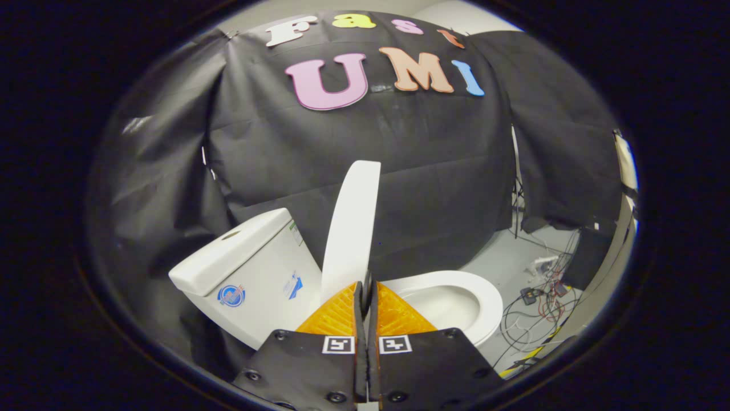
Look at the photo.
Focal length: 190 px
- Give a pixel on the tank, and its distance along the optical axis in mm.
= (251,274), 241 millimetres
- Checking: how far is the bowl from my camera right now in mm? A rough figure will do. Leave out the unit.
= 425
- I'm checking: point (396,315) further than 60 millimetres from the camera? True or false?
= true
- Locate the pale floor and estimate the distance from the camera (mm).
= (502,257), 861 millimetres
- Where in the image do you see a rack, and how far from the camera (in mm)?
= not in the image
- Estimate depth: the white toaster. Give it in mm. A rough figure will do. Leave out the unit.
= not in the image
